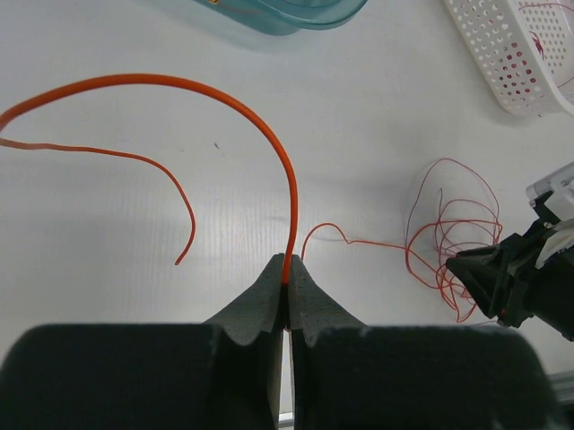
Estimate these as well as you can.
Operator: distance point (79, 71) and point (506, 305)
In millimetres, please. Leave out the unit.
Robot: 439
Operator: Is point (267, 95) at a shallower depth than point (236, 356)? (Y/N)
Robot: N
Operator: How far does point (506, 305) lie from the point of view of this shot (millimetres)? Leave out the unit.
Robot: 325
